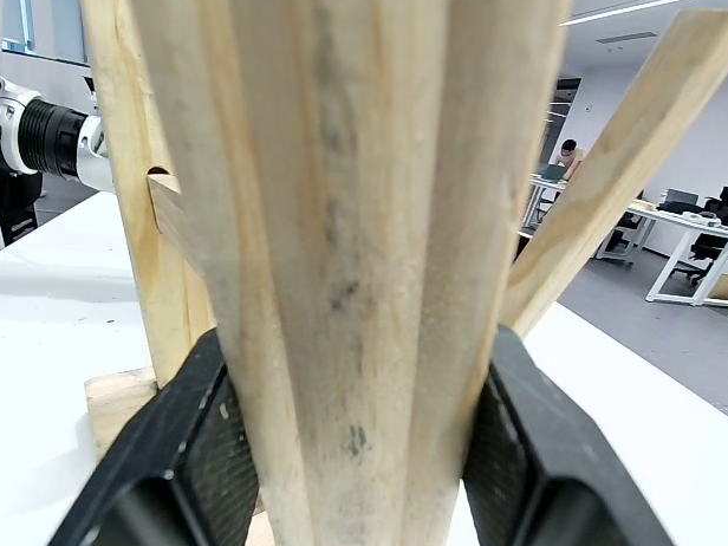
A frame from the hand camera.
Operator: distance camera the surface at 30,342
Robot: Roughly 11.5 inches.
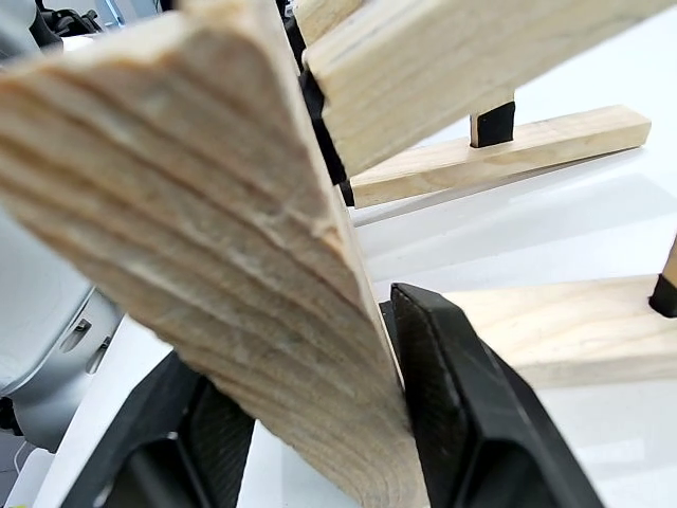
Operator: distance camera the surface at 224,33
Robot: Roughly 3.8 inches.
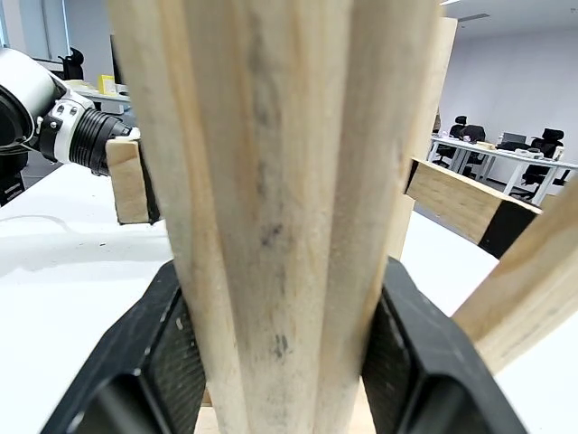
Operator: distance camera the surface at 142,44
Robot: Roughly 2.5 inches.
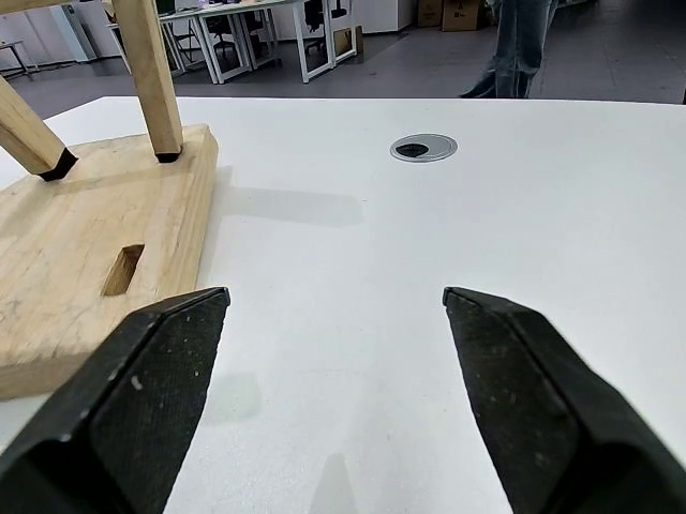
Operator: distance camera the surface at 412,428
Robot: Roughly 5.9 inches.
